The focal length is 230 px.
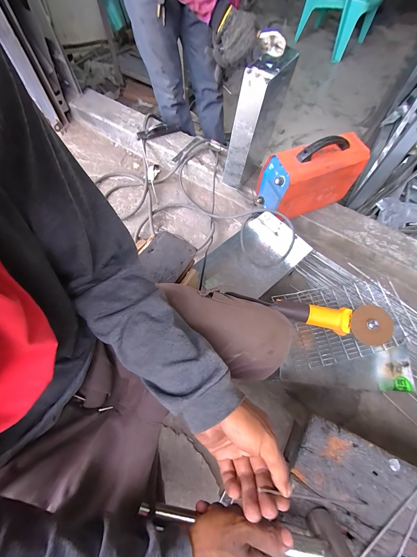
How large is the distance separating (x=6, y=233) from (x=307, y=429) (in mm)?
451

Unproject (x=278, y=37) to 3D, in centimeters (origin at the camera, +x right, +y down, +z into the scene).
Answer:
(19.5, -65.7, 65.9)

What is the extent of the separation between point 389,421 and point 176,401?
0.797 m

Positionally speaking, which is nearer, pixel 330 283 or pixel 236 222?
pixel 330 283

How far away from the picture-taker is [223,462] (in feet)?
0.867

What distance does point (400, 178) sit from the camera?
1166mm

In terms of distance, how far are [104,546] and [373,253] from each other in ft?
3.386

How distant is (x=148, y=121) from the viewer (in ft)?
3.621

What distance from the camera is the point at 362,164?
755 mm

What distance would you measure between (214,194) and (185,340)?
0.911 metres

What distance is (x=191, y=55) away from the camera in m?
1.064

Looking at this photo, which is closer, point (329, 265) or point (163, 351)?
point (163, 351)

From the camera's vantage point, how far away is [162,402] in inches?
10.00

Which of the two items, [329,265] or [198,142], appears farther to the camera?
[198,142]

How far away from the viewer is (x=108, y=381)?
14.55 inches

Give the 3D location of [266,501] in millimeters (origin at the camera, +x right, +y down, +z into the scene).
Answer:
(59, 222, 213)

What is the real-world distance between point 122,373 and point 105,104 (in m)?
1.281

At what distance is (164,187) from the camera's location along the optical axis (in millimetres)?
1092

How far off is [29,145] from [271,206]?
78.9 cm

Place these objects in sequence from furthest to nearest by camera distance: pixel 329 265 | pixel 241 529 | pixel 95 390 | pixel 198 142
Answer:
pixel 198 142 > pixel 329 265 > pixel 95 390 > pixel 241 529

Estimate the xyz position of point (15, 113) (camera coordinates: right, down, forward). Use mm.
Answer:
(-139, -118, 180)

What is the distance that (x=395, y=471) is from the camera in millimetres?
317

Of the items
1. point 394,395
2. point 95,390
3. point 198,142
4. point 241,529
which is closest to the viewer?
point 241,529
